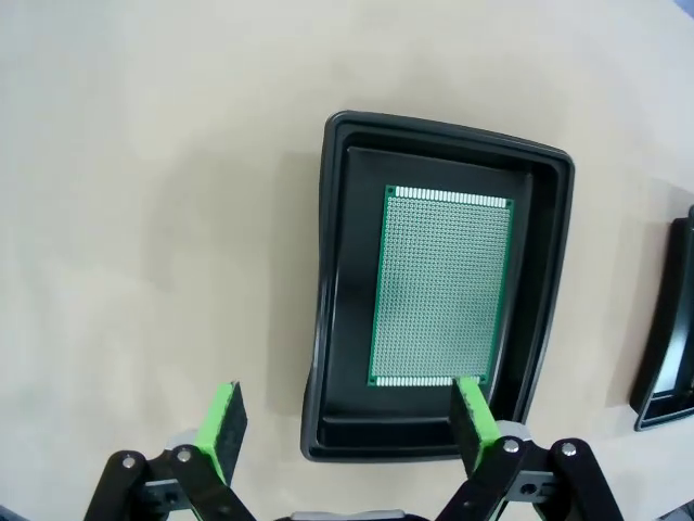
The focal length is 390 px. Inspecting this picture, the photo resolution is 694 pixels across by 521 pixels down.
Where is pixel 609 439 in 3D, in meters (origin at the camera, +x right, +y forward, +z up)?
(0.239, 0.274, -0.157)

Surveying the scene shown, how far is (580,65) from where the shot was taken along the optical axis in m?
0.213

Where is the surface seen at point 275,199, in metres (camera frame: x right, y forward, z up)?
(-0.039, 0.210, 0.036)

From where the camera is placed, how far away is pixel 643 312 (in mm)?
254

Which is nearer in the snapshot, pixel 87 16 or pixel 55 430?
pixel 87 16

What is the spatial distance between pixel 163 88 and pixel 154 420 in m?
0.208

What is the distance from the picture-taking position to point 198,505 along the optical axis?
7.9cm

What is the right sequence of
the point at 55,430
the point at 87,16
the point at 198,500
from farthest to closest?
1. the point at 55,430
2. the point at 87,16
3. the point at 198,500

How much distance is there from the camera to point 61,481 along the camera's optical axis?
0.227m

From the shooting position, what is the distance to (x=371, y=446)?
216 mm

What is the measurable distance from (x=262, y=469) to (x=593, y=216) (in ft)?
0.940

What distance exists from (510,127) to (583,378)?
19.5 centimetres

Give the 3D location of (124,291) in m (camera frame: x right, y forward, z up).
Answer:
(-0.134, 0.208, -0.015)

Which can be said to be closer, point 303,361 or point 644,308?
point 303,361

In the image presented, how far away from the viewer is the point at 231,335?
220 mm

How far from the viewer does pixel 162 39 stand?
7.27 inches

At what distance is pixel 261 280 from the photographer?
216mm

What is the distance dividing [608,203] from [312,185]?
0.206m

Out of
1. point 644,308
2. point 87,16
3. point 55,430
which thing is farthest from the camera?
point 644,308

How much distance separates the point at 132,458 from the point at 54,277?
0.174 m

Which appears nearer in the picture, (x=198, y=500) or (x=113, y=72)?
(x=198, y=500)

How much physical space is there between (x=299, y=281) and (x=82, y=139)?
6.31 inches

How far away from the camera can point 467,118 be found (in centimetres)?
21.3
